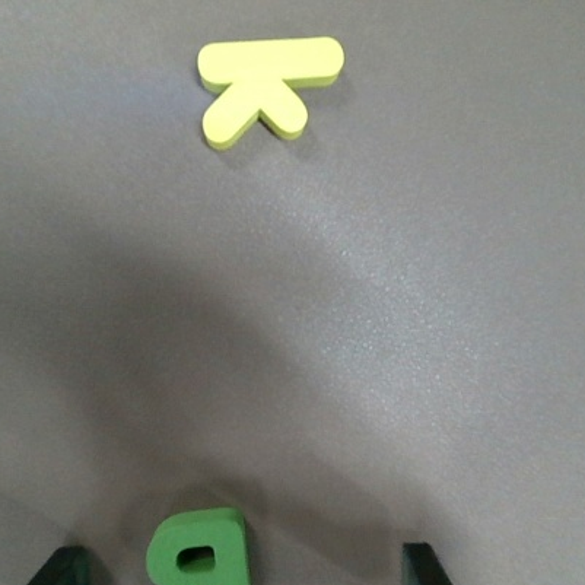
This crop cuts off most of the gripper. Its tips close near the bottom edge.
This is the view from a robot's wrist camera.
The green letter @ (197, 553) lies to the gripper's left.
